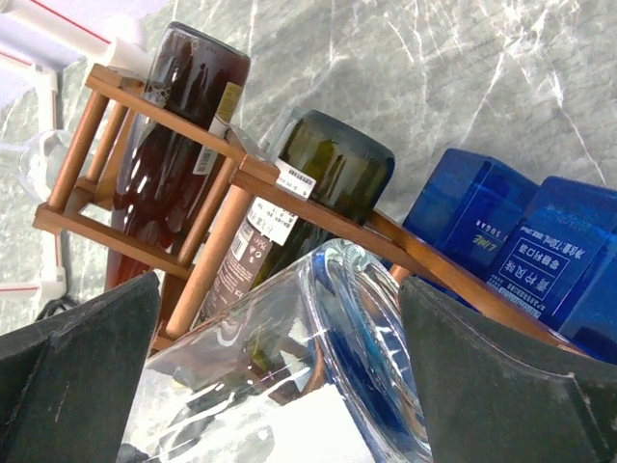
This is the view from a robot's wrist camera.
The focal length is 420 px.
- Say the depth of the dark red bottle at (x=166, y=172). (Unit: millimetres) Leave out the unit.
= 345
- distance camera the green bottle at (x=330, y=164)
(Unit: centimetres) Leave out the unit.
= 26.4
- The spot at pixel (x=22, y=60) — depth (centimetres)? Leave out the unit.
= 67.7
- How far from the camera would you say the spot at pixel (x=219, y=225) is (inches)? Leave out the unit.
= 8.9
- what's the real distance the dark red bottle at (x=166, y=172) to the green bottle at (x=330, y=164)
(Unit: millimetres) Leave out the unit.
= 155
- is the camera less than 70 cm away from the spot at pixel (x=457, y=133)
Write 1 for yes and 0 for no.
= 1
